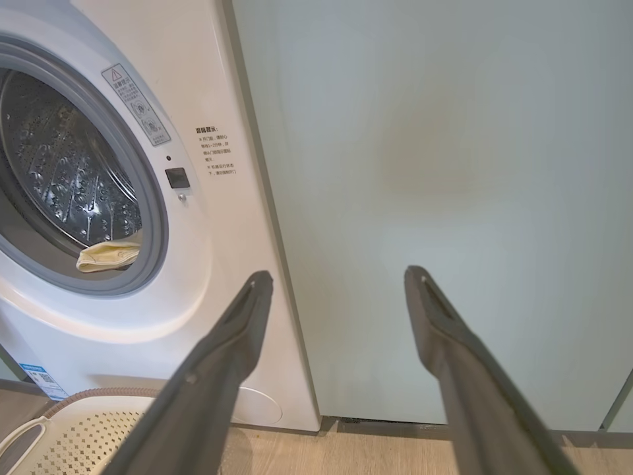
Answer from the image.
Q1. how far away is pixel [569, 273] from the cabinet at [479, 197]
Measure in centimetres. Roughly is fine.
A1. Straight line: 13cm.

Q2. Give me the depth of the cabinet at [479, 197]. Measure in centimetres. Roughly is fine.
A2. Around 29cm.

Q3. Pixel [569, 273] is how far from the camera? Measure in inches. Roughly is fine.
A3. About 12in from the camera.

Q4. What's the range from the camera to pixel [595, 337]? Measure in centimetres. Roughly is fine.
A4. Somewhere near 34cm.

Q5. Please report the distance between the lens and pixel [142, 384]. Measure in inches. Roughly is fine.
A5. That's 23in.

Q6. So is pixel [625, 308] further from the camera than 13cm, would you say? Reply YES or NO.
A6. YES

